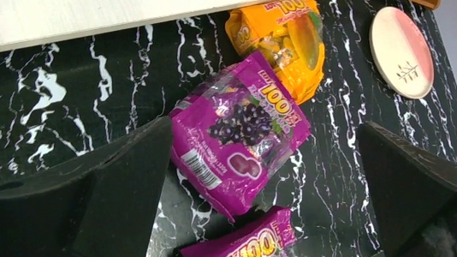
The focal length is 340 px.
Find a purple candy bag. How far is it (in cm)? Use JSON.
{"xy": [238, 128], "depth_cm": 37.6}
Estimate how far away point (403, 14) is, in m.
0.76
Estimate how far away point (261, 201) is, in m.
0.44
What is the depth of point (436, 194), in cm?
8.2
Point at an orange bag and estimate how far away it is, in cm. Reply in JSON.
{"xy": [281, 29], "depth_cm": 44.9}
